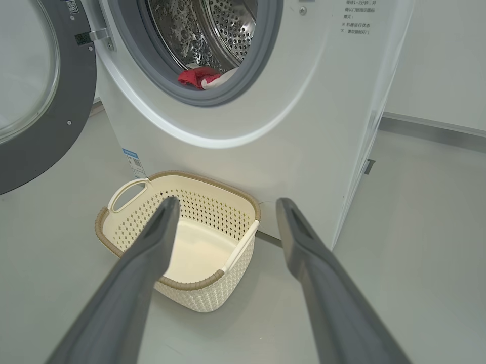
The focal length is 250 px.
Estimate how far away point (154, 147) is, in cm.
58.4
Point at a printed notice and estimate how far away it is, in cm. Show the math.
Pixel: (363, 18)
Edge pixels: (344, 14), (372, 18)
Size in the image = √((372 − 344)² + (18 − 14)²) = 28 px
Actual size ≈ 2.8 cm
Depth = focal length × actual size / size in the image = 250 × 2.8 / 28 = 25.0 cm
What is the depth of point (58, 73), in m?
0.421
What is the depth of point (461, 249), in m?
0.474
